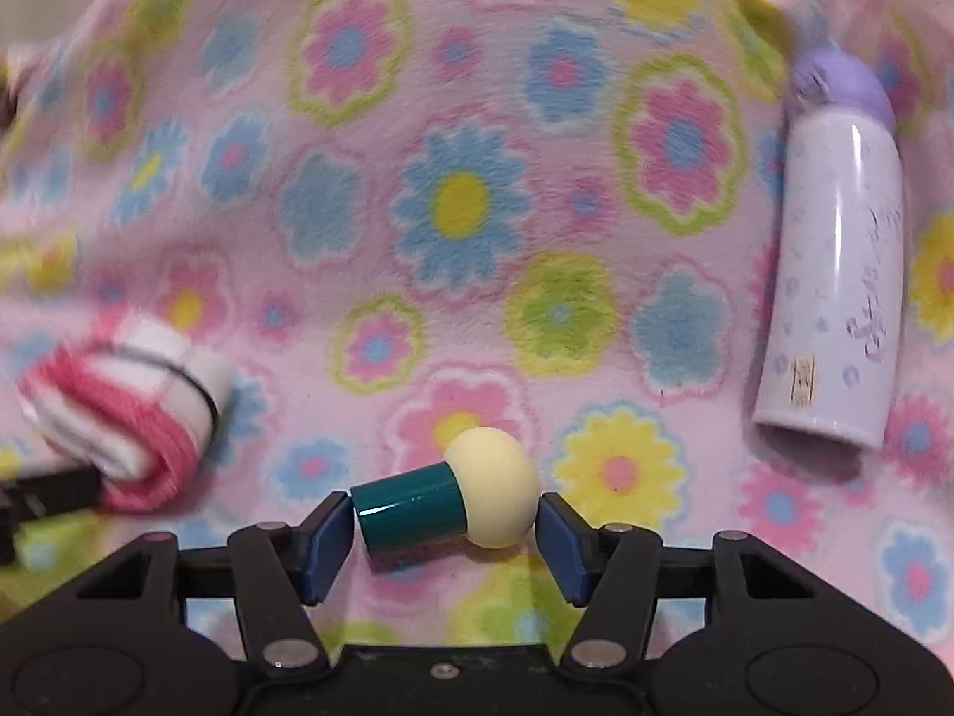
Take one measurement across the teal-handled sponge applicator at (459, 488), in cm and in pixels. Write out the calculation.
Actual span ≈ 4.8 cm
Edges: (351, 493), (537, 486)
Span in pixels = sqrt((537 - 351)^2 + (493 - 486)^2) = 186 px
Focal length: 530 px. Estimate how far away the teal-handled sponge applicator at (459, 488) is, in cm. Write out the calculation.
Distance from the camera = focal length * actual span / span in pixels = 530 * 4.8 / 186 = 13.7 cm
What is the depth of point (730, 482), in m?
0.183
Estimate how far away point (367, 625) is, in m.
0.143
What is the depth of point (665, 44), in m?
0.190
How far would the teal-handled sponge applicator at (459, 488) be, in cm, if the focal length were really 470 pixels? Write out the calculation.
Distance from the camera = focal length * actual span / span in pixels = 470 * 4.8 / 186 = 12.1 cm
